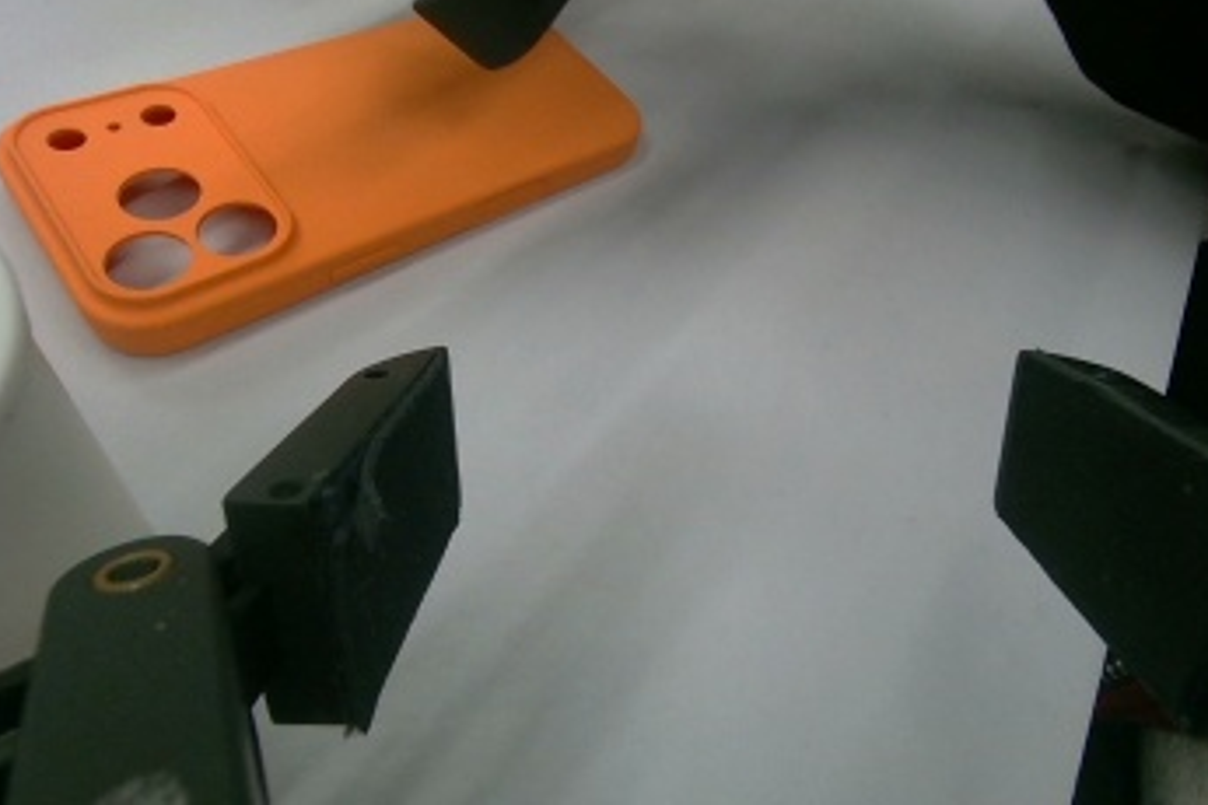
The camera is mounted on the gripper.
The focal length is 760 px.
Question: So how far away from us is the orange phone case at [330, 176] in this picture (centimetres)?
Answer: 19.1 centimetres from the camera.

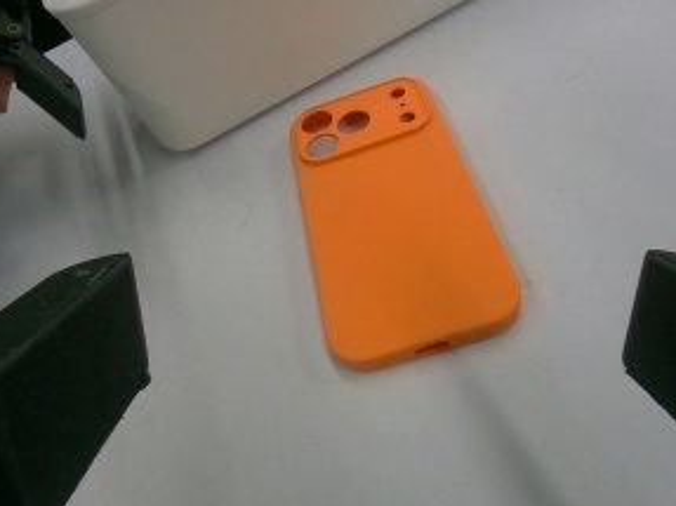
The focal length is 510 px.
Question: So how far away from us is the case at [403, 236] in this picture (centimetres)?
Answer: 20.9 centimetres from the camera.

